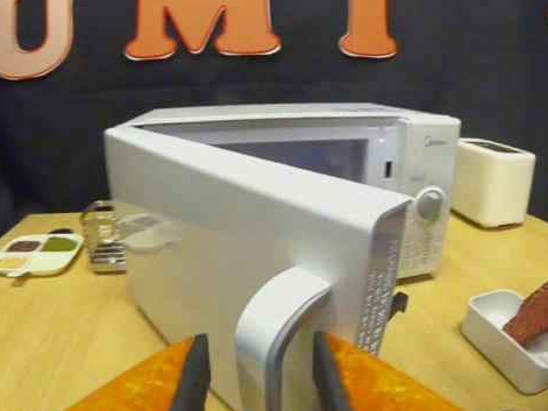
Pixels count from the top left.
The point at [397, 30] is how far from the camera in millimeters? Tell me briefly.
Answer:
Roughly 853 millimetres.
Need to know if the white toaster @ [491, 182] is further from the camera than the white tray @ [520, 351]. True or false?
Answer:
true
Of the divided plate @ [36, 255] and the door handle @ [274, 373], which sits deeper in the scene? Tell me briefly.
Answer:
It would be the divided plate.
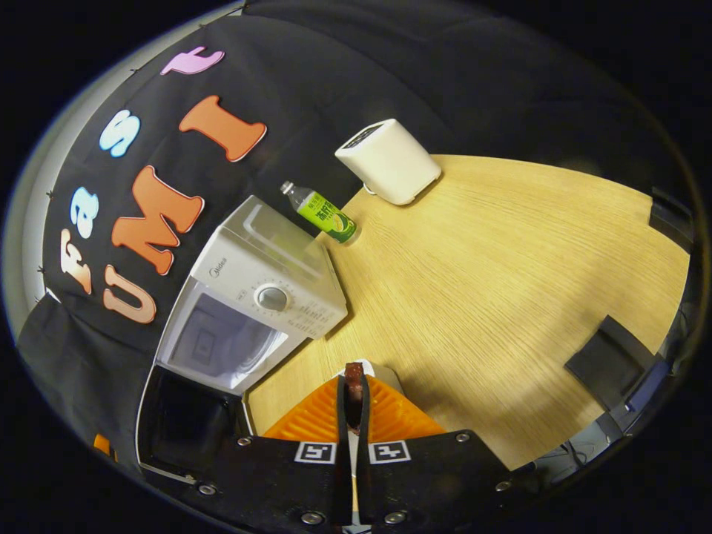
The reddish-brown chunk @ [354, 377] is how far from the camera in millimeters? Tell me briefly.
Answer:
Roughly 129 millimetres.
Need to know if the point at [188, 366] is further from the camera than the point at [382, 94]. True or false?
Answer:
false
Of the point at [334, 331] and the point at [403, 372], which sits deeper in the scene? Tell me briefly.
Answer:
It would be the point at [334, 331].
